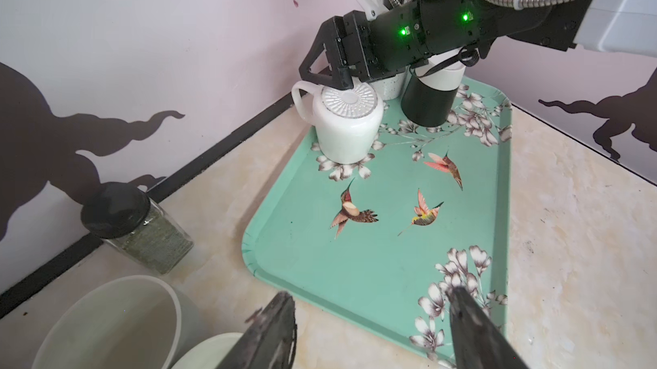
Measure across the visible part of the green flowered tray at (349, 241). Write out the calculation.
Actual size ≈ 30.9 cm
Edges: (299, 146), (507, 246)
Size in pixels = √((507 − 299)² + (246 − 146)²) = 231 px
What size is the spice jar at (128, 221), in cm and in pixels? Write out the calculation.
Actual size ≈ 10.2 cm
Edges: (96, 193), (176, 264)
Size in pixels = √((176 − 96)² + (264 − 193)²) = 107 px
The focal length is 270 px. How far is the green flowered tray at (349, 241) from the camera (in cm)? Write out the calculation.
Depth = focal length × actual size / size in pixels = 270 × 30.9 / 231 = 36.1 cm
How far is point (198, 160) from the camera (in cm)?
39.4
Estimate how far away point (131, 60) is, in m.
0.289
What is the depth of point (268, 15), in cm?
40.4
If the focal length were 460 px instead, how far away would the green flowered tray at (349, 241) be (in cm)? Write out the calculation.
Depth = focal length × actual size / size in pixels = 460 × 30.9 / 231 = 61.5 cm
